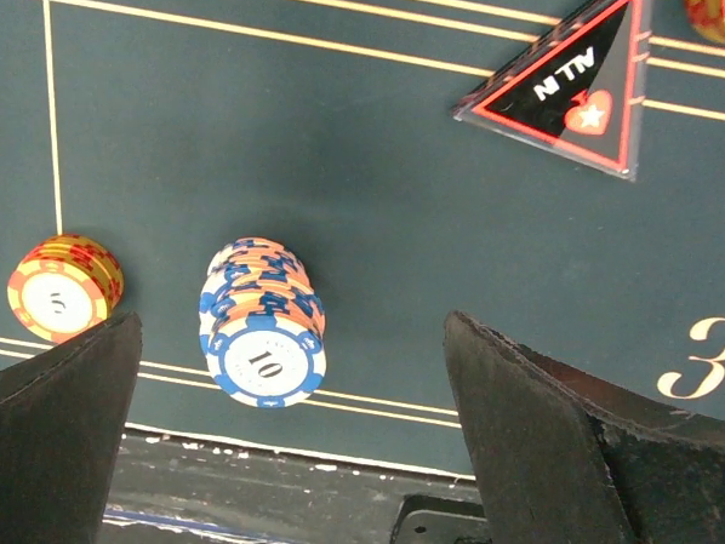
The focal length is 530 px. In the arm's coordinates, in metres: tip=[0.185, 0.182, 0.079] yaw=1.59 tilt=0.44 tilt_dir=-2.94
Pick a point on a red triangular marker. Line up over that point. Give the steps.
Red triangular marker: pixel (572, 72)
Going straight down, the gripper lands at: (297, 305)
Offset right in the picture ≈ 0.087 m
Offset up in the picture ≈ 0.073 m
Picture right, in the arm's axes = (cos(yaw), sin(yaw)) = (cos(1.59), sin(1.59)) = (-0.019, 1.000)
Picture up, in the arm's axes = (-sin(yaw), cos(yaw)) = (-1.000, -0.019)
Move = offset right × picture right + offset up × picture up = 0.087 × (-0.019, 1.000) + 0.073 × (-1.000, -0.019) = (-0.075, 0.086) m
Goal = tip + move = (0.185, 0.182) + (-0.075, 0.086) = (0.110, 0.268) m
Length of the move = √((-0.075)² + 0.086²) = 0.114 m
Lined up to begin with (within 0.02 m)? 0.114 ≥ 0.02, so no
